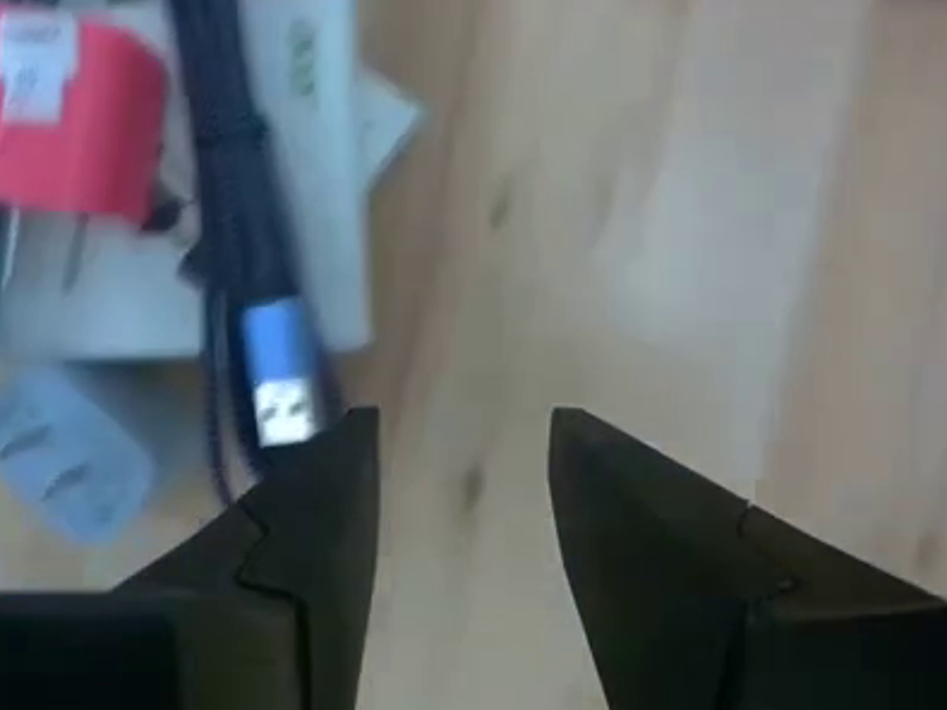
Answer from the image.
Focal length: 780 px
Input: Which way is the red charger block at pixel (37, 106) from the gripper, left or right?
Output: Hmm, left.
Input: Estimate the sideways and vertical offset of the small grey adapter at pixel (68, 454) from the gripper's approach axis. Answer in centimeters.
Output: Aligning the claw with the small grey adapter at pixel (68, 454) in the gripper frame takes 8.5 cm left and 3.8 cm down.
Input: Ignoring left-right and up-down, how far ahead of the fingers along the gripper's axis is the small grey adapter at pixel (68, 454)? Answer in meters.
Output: The small grey adapter at pixel (68, 454): 0.057 m.
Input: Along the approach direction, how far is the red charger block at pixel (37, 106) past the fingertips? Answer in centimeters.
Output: The red charger block at pixel (37, 106) is 5.7 cm ahead.
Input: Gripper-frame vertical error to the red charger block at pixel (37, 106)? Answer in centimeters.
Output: In the tool frame, the vertical correction needed to align with the red charger block at pixel (37, 106) is 3.8 cm up.
